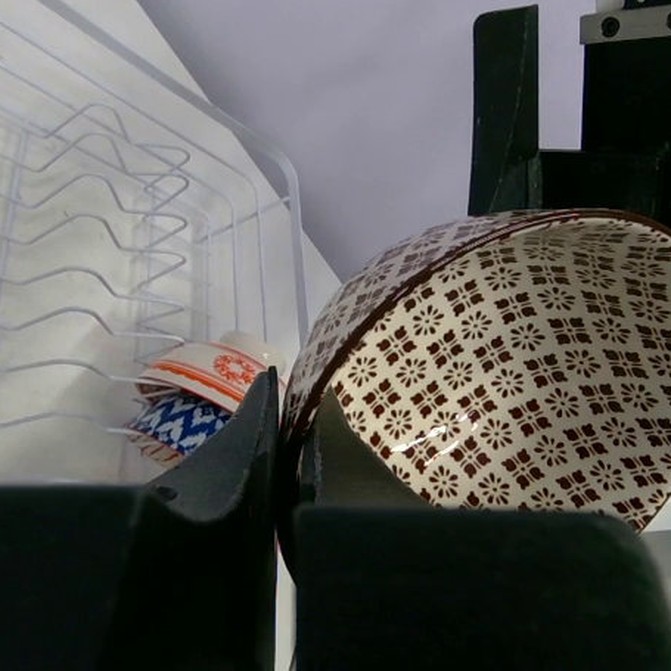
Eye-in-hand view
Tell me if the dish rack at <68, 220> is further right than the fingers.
nope
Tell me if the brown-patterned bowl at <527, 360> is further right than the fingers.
yep
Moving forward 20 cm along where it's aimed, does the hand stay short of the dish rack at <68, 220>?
yep
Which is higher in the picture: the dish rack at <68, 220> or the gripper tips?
the dish rack at <68, 220>
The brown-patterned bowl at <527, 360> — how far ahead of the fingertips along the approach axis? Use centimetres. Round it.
2 cm
